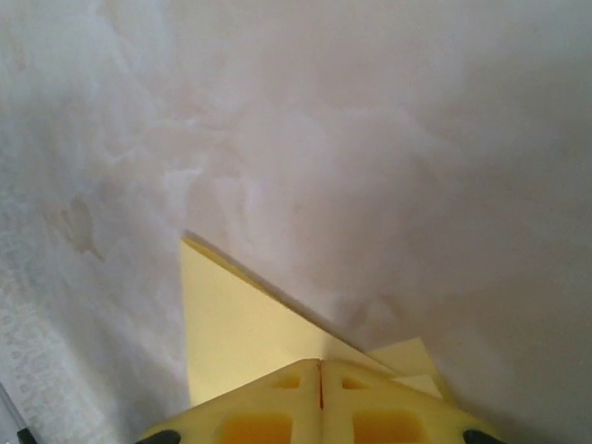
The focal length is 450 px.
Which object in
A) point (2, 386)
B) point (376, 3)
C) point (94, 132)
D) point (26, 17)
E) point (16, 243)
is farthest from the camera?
point (2, 386)

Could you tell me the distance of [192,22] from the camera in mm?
101

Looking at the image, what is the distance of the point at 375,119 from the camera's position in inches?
2.82

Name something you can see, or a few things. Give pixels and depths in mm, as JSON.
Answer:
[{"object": "paper", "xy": [237, 324], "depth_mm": 116}]

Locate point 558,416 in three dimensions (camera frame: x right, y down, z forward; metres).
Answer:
(0.037, 0.028, 0.061)

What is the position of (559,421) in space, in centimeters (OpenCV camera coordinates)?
(3.8, 2.9, 6.1)

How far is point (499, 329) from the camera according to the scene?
0.065 m

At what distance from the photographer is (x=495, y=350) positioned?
0.066m

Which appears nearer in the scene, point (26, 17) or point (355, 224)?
point (355, 224)

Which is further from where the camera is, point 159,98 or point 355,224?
point 159,98

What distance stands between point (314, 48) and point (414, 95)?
0.022 meters

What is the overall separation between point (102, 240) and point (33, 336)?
0.222 metres

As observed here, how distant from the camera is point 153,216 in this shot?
141 mm

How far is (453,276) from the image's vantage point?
6.8 centimetres

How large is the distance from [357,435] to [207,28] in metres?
0.087

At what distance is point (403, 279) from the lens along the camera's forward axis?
0.248 feet

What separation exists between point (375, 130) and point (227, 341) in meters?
0.076

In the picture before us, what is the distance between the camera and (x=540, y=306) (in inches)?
2.34
